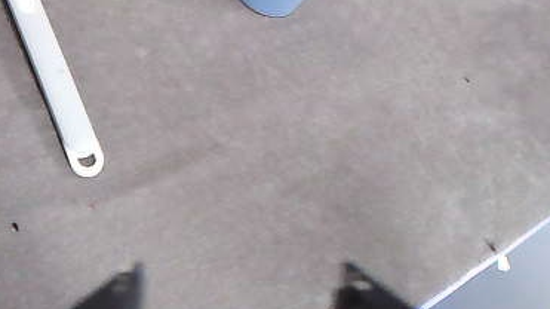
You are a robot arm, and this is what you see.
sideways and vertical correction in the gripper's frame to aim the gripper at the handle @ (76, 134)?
left 9.5 cm, down 5.6 cm
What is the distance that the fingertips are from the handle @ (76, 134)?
27.7 cm
